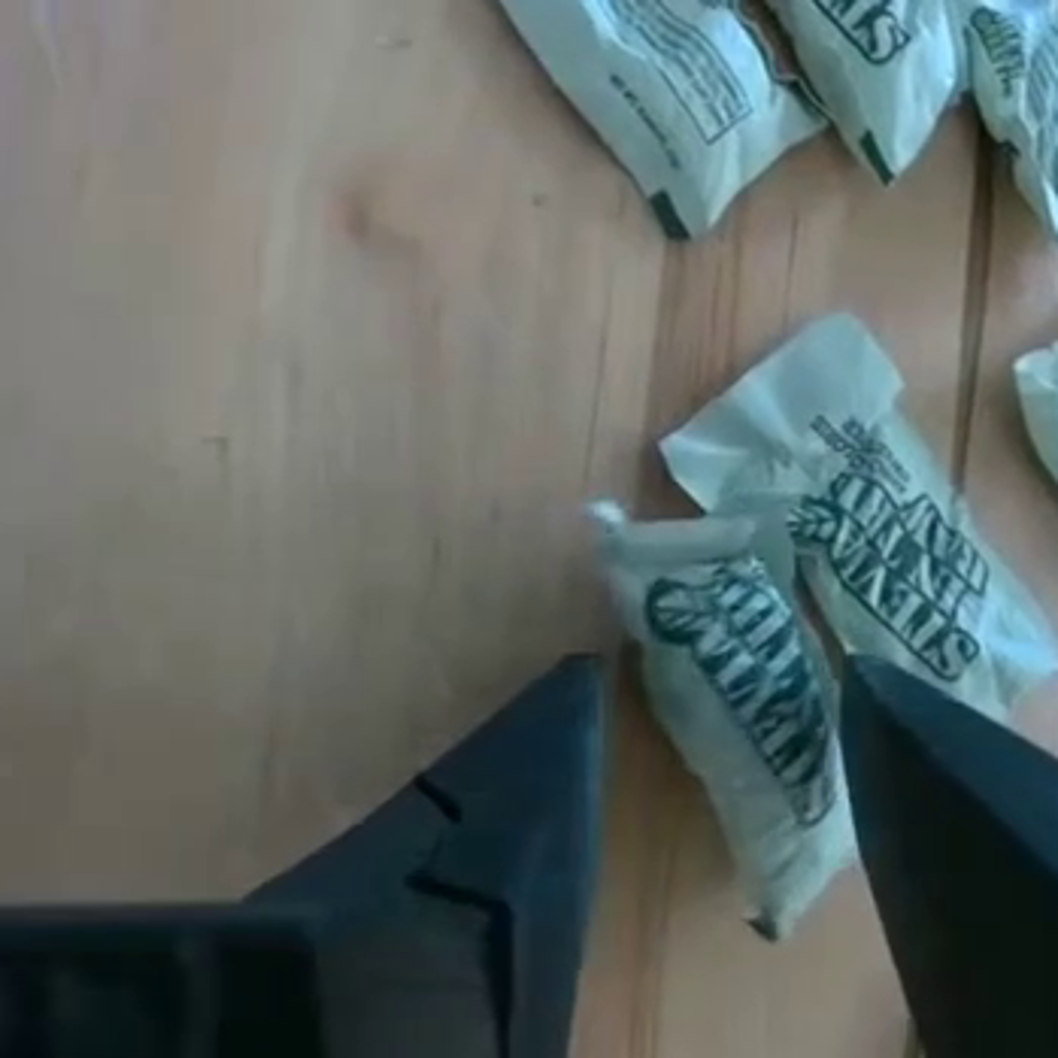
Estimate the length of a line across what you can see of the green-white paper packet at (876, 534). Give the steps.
True size ~ 5.3 cm
Opposite edges: (746, 374), (1014, 703)
Apparent size = sqrt((1014 - 746)**2 + (703 - 374)**2) = 424 px
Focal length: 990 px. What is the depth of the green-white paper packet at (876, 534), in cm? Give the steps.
Depth = focal length * true size / apparent size = 990 * 5.3 / 424 = 12.4 cm
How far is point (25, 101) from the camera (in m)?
0.094
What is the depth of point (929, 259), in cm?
13.1
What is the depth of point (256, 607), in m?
0.099
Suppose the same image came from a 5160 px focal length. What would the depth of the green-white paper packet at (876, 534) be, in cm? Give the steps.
Depth = focal length * true size / apparent size = 5160 * 5.3 / 424 = 64.5 cm
